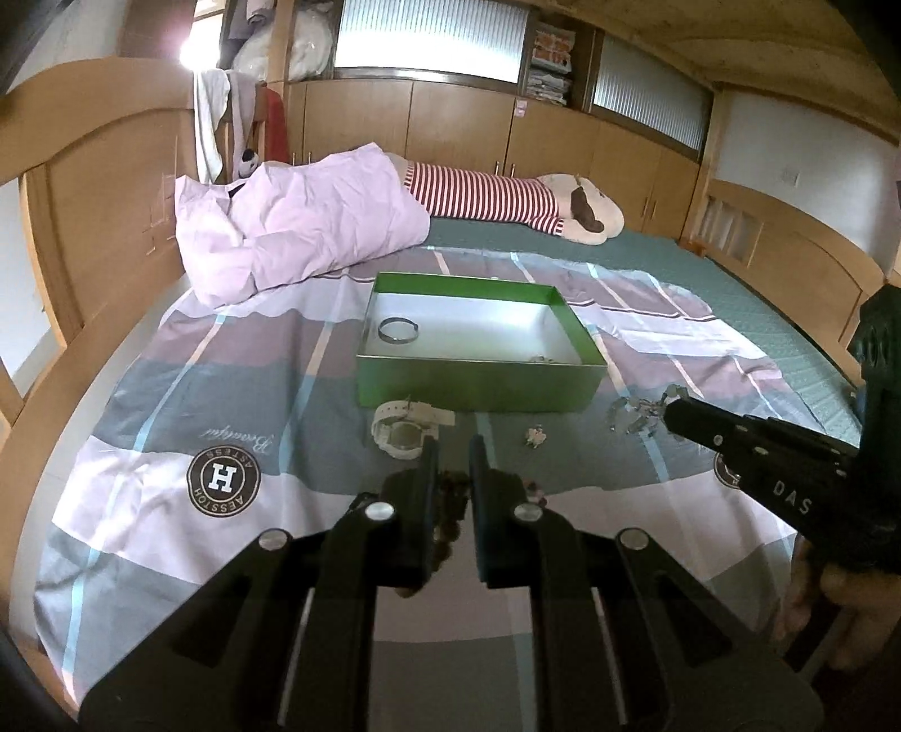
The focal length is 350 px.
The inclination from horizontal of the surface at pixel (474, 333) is 3 deg.
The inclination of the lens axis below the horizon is 39 deg.
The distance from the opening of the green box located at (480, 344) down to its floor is 69 millimetres.
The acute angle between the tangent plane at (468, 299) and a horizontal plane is 82 deg.
